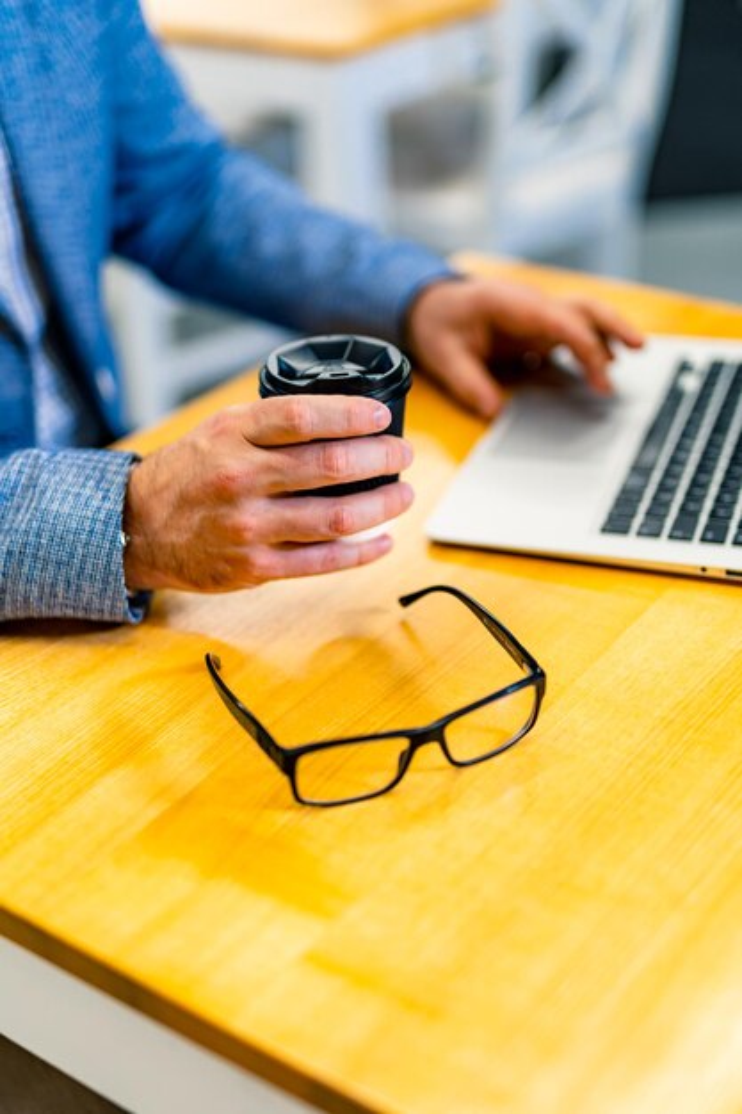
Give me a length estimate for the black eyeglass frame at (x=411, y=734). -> Approximately 14.1 cm
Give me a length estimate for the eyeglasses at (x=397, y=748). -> Approximately 13.4 cm
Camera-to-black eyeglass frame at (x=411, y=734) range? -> Approximately 98.5 cm
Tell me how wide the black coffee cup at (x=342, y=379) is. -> Approximately 8.6 cm
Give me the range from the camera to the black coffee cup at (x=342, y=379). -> Approximately 104.9 cm
